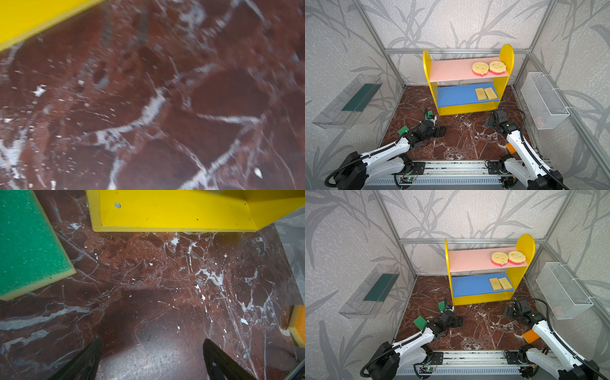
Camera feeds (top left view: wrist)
**Q: distance between point (54, 113) and point (49, 158)?
(A) 4.6 centimeters
(B) 2.7 centimeters**
A

**depth from camera for point (101, 9)
(A) 45.6 centimeters
(B) 84.4 centimeters
(C) 24.7 centimeters**
C

**what is distance of point (54, 113) to the camera
(A) 23.9 centimeters
(B) 11.1 centimeters**
A

**Looking at this photo, what's the depth of point (12, 104)?
(A) 24.5 centimeters
(B) 17.1 centimeters**
A

